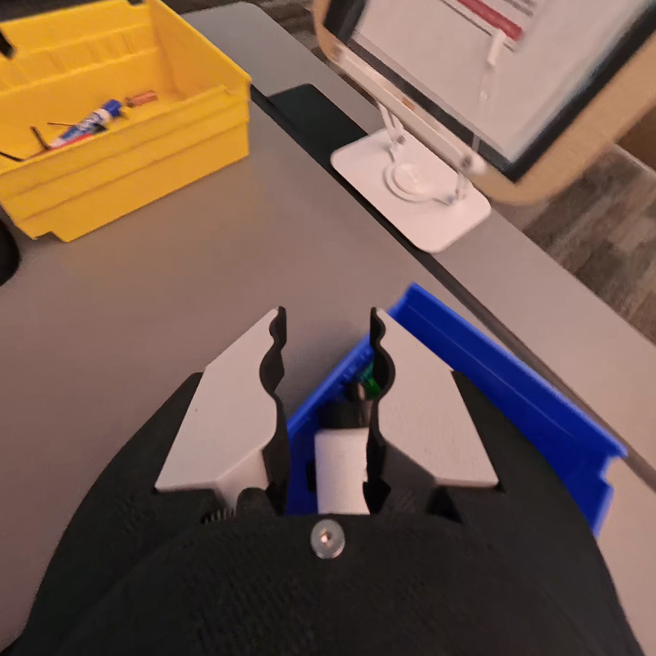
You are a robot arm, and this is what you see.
From where the picture was taken, the spot at column 632, row 521 is about 300 mm away.
Looking through the camera, the spot at column 436, row 334 is about 279 mm away.
Between the spot at column 420, row 114 and the spot at column 597, row 219, the more distant from the lens is the spot at column 597, row 219.
The photo places the spot at column 50, row 534 at a depth of 242 mm.
The photo places the spot at column 332, row 470 at a depth of 203 mm.
In camera coordinates, the spot at column 651, row 218 has a depth of 1647 mm.
From the spot at column 436, row 334 to the spot at column 651, row 218 it is 2292 mm.
